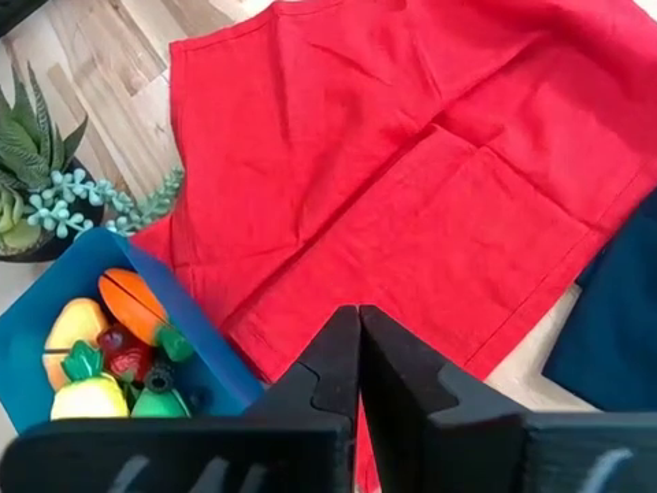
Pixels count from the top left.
| the tub at 17,336 distance to camera | 31.1 centimetres |
| the point at 215,156 z-depth | 36.5 centimetres |
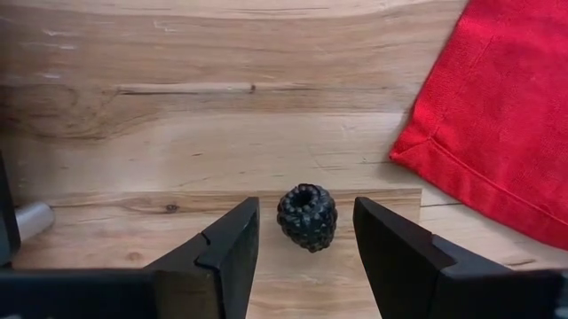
| the small dark berry at 306,215 distance to camera | 10.5 centimetres |
| the point at 213,43 z-depth | 10.9 centimetres |
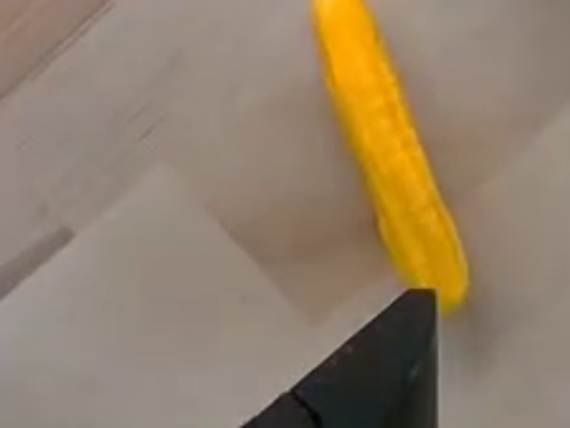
| the thin yellow stick at 386,140 distance to camera | 15.3 centimetres |
| the point at 127,403 z-depth | 17.6 centimetres |
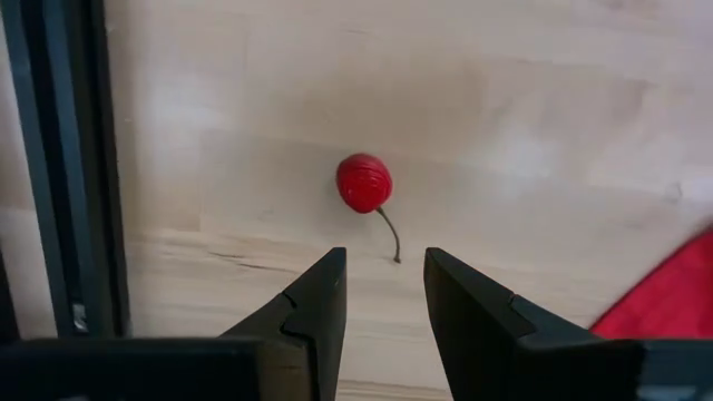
| the point at 618,281 distance to camera | 17.5 centimetres |
| the small red cherry at 364,182 z-depth | 13.9 centimetres |
